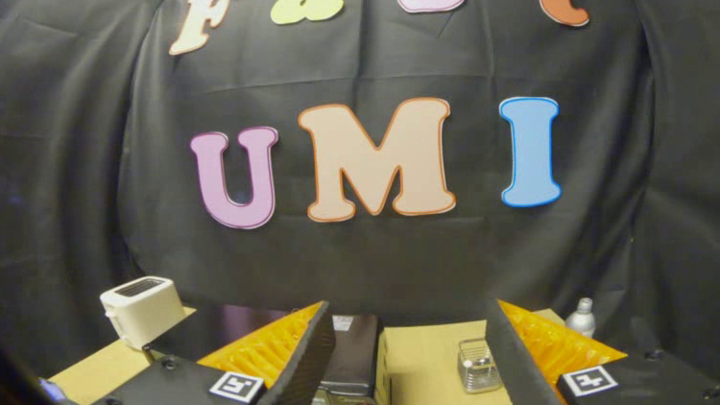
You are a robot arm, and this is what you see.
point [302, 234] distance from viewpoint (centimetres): 78.7
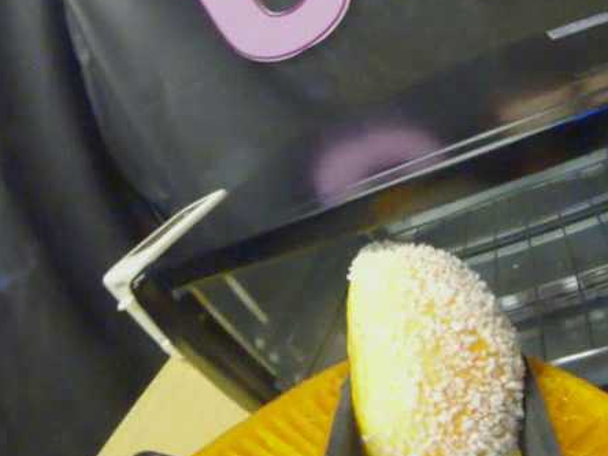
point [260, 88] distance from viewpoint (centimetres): 71.9
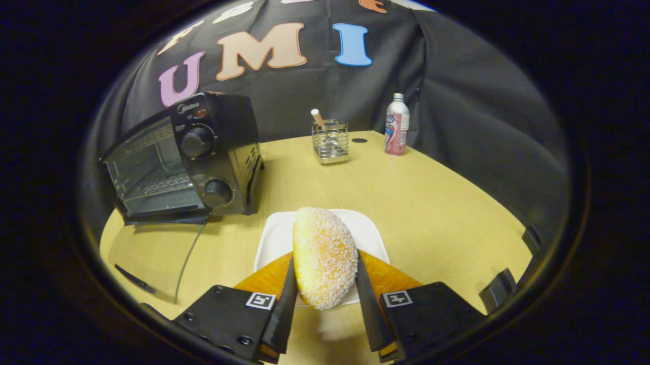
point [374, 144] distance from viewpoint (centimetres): 52.2
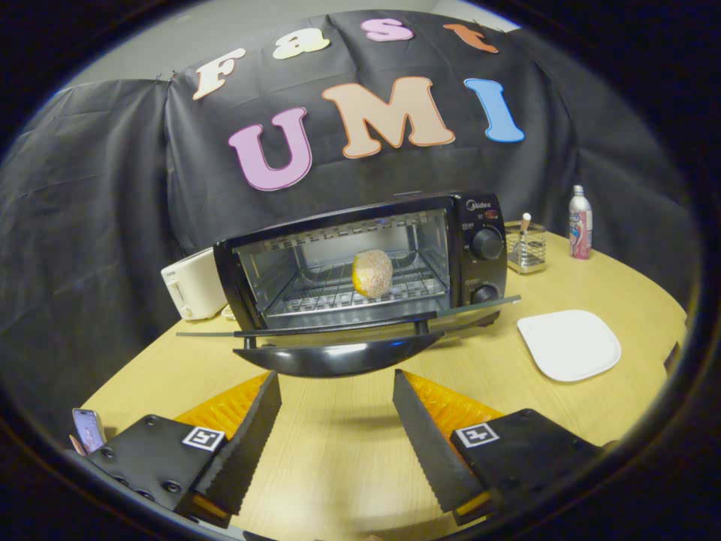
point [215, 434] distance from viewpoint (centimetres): 5.6
